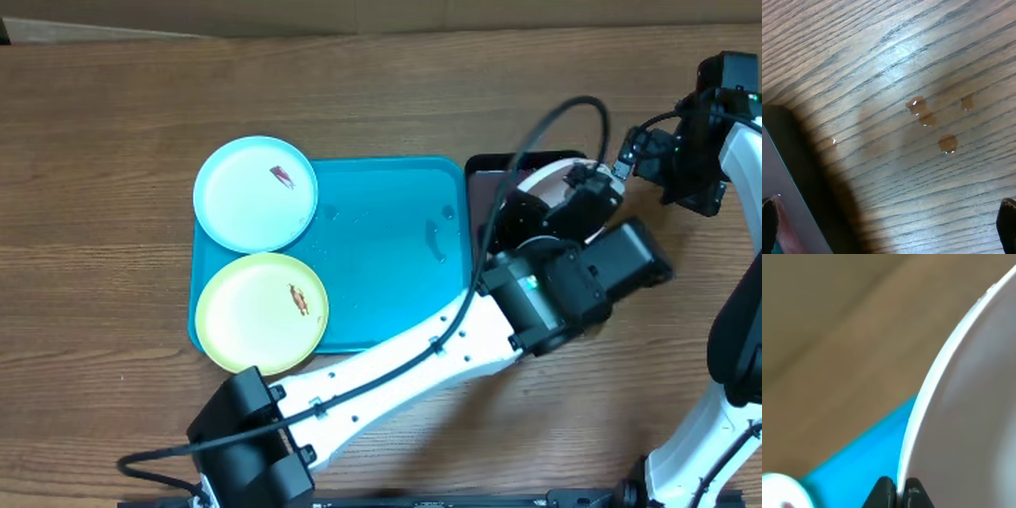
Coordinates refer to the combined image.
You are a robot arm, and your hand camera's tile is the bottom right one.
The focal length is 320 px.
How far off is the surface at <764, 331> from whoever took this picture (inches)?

21.4 in

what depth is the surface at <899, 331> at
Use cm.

46.6 cm

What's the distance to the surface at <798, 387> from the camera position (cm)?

57.5 cm

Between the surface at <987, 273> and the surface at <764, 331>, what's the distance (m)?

0.369 m

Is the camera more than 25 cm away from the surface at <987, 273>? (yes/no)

yes

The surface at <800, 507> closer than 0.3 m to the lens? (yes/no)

no

